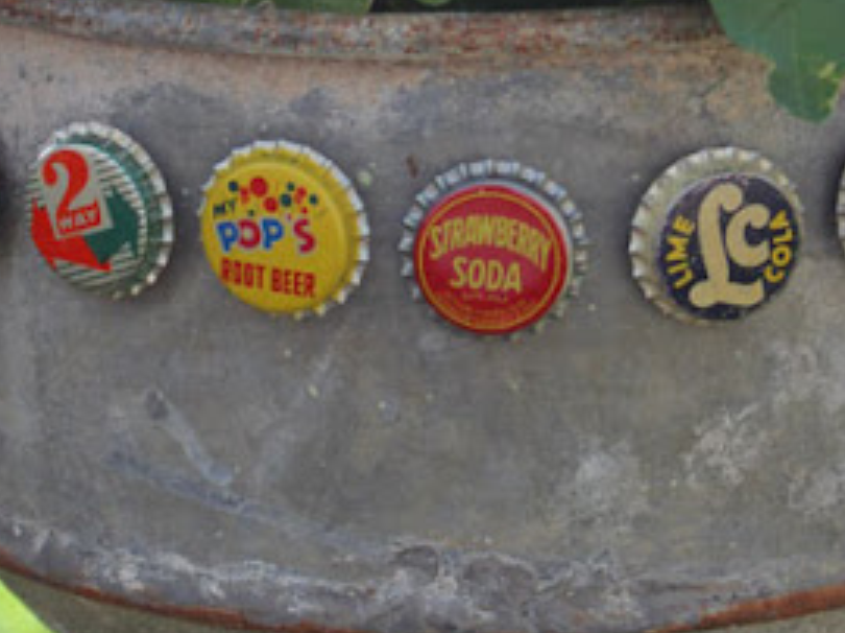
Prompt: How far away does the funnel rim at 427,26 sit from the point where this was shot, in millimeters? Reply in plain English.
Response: The funnel rim at 427,26 lies at roughly 647mm from the camera.

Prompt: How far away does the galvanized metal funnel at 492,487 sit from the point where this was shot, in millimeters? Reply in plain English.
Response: The galvanized metal funnel at 492,487 lies at roughly 663mm from the camera.

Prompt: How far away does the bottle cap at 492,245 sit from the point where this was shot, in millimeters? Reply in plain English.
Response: The bottle cap at 492,245 lies at roughly 647mm from the camera.

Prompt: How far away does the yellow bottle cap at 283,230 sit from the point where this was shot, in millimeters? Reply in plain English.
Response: The yellow bottle cap at 283,230 lies at roughly 653mm from the camera.

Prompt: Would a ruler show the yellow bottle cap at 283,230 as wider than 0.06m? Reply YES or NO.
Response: NO

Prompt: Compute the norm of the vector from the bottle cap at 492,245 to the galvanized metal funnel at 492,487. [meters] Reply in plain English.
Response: The vector from the bottle cap at 492,245 to the galvanized metal funnel at 492,487 has a length of 0.047m.

